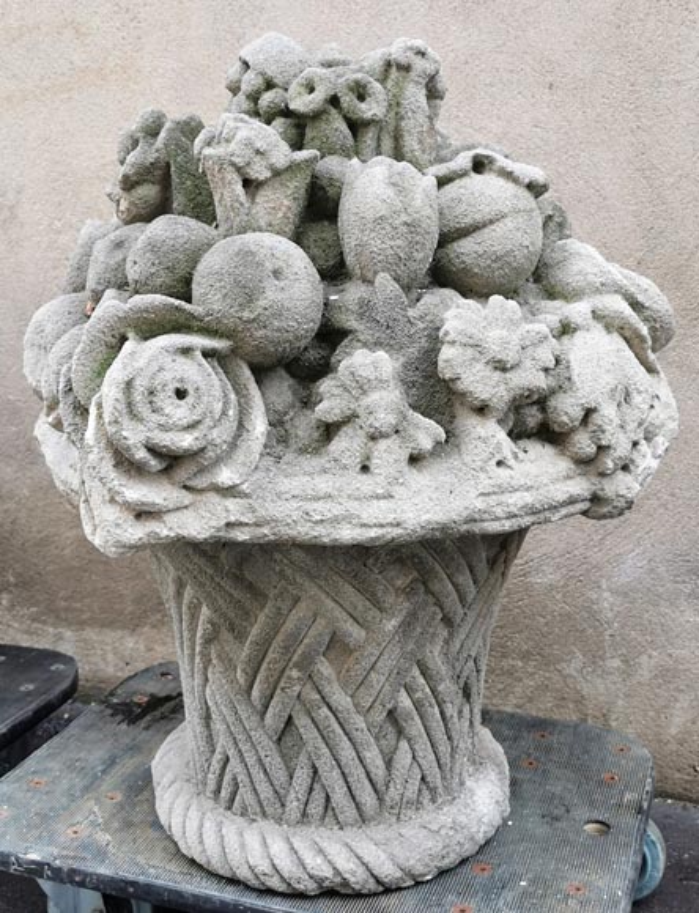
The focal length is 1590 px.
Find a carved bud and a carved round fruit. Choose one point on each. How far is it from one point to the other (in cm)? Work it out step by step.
Carved bud: at (388, 221), depth ≈ 111.9 cm
Carved round fruit: at (260, 296), depth ≈ 107.6 cm
Gap in the image plane ≈ 10.5 cm
Depth gap = 111.9 - 107.6 = 4.3 cm
Total distance = √(gap in the image plane² + depth gap²) = √(10.5² + 4.3²) = 11.3 cm
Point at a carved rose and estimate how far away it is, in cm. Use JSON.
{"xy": [175, 421], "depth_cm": 103.3}
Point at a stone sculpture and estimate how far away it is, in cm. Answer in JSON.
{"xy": [340, 444], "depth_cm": 108.5}
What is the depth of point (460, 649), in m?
1.24
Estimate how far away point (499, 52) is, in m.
1.62
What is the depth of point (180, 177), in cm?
123.0
